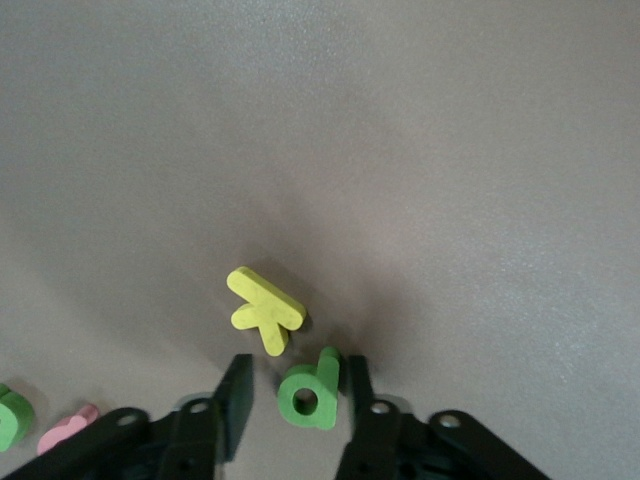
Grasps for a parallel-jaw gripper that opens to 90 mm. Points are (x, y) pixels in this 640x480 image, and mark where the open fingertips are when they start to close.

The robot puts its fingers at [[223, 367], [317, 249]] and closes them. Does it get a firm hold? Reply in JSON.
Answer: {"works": true}

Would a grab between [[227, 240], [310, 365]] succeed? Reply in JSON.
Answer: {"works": false, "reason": "blocked"}

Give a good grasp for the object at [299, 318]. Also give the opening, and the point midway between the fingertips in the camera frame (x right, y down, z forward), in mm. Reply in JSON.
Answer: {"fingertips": [[233, 347], [292, 264]], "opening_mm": 44, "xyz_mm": [-24, 25, 154]}

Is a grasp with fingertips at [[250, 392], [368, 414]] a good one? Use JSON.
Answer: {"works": true}

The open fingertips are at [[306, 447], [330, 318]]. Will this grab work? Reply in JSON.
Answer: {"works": true}

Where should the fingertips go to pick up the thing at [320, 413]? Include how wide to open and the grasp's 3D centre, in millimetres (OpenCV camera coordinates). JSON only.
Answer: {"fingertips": [[226, 379], [402, 389]], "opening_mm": 72, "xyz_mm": [-5, 57, 157]}

